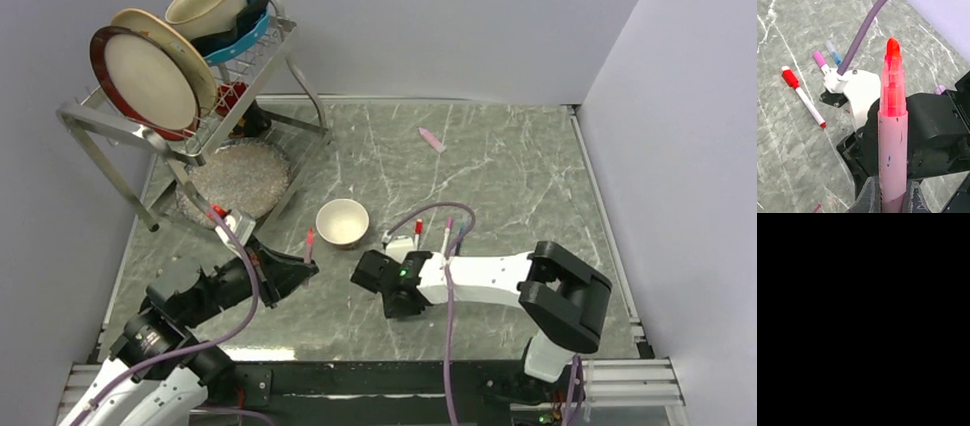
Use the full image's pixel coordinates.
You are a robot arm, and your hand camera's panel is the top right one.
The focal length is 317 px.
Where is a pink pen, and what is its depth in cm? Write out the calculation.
Position in the image: (893, 123)
Edge pixels: (878, 162), (906, 162)
Size in pixels = 906 - 878 = 28 px
Actual size ≈ 1.1 cm
Depth = focal length * actual size / size in pixels = 317 * 1.1 / 28 = 12.5 cm
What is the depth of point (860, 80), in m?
0.325
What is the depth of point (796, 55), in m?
0.506
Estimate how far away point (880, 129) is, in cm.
11.6
